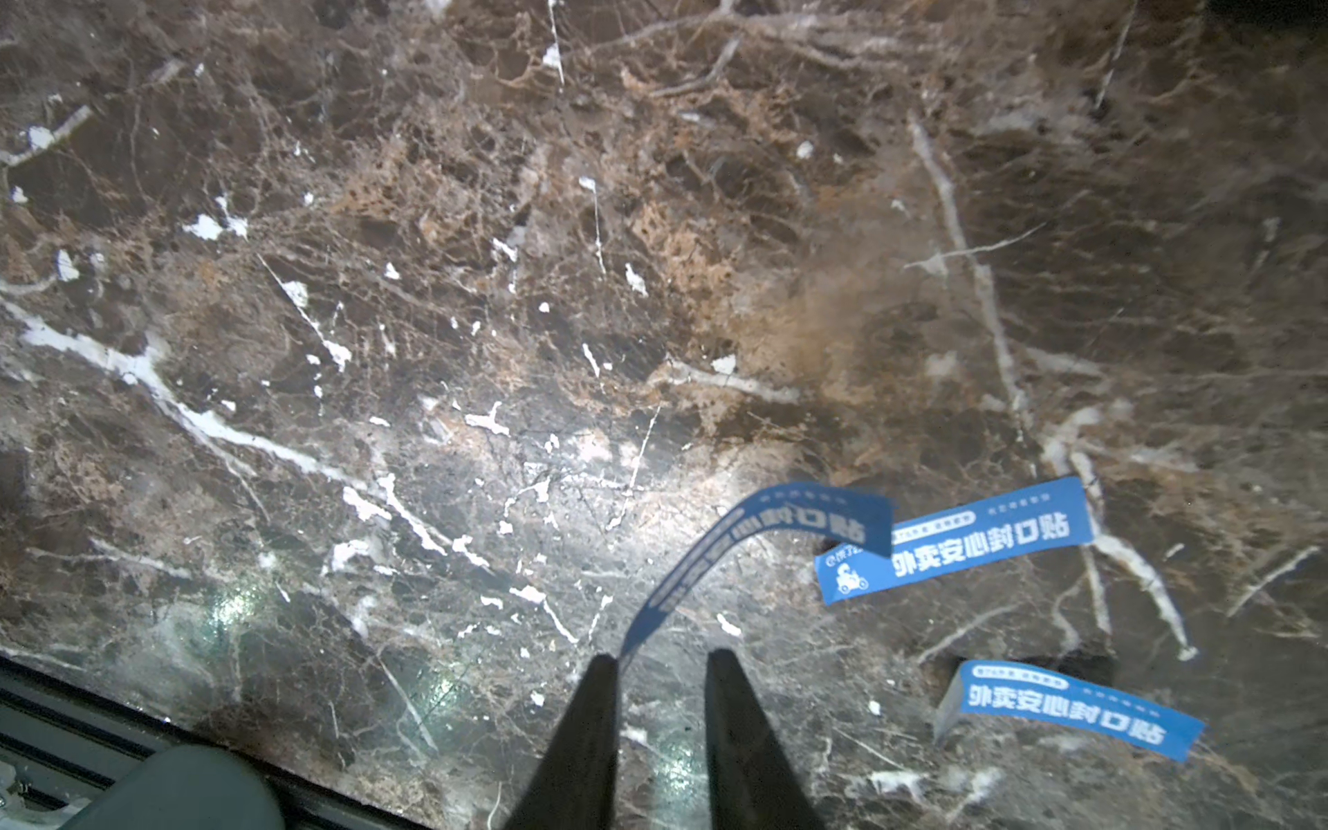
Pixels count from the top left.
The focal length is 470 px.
narrower than 3cm, the blue label @ (1021, 523)?
Yes
What's the camera's distance to the blue label @ (1021, 523), in cm?
14cm
